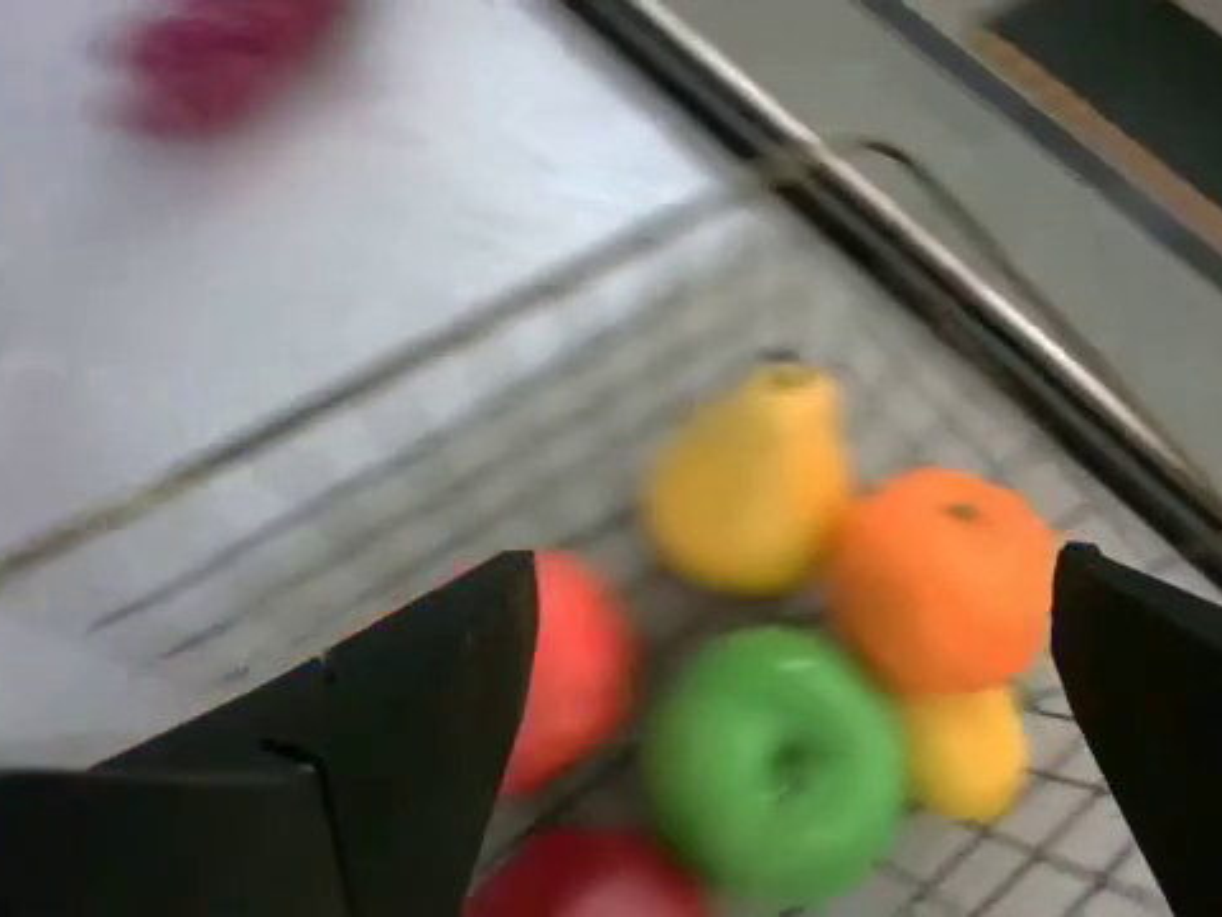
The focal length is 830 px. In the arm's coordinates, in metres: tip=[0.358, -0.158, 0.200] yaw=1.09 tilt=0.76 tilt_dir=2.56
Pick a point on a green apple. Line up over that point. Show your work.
Green apple: pixel (770, 747)
Going straight down, the gripper lands at: (724, 709)
Error right in the picture ≈ 0.013 m
Error up in the picture ≈ -0.010 m
Picture right, in the arm's axes = (cos(yaw), sin(yaw)) = (cos(1.09), sin(1.09)) = (0.462, 0.887)
Picture up, in the arm's axes = (-sin(yaw), cos(yaw)) = (-0.887, 0.462)
Move = error right * picture right + error up * picture up = 0.013 * (0.462, 0.887) + (-0.010) * (-0.887, 0.462) = (0.015, 0.007) m
New position = tip + move = (0.358, -0.158) + (0.015, 0.007) = (0.373, -0.151) m
Distance to move = sqrt(0.015^2 + 0.007^2) = 0.017 m
Lined up before the move (within 0.02 m)? 0.017 < 0.02, so yes
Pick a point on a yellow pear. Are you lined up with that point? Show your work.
Yellow pear: pixel (752, 477)
Going straight down, the gripper lands at: (724, 709)
Error right in the picture ≈ 0.008 m
Error up in the picture ≈ 0.069 m
Picture right, in the arm's axes = (cos(yaw), sin(yaw)) = (cos(1.09), sin(1.09)) = (0.462, 0.887)
Picture up, in the arm's axes = (-sin(yaw), cos(yaw)) = (-0.887, 0.462)
Move = error right * picture right + error up * picture up = 0.008 * (0.462, 0.887) + 0.069 * (-0.887, 0.462) = (-0.058, 0.039) m
New position = tip + move = (0.358, -0.158) + (-0.058, 0.039) = (0.300, -0.119) m
Distance to move = sqrt((-0.058)^2 + 0.039^2) = 0.070 m
Lined up (within 0.02 m)? 0.070 >= 0.02, so no
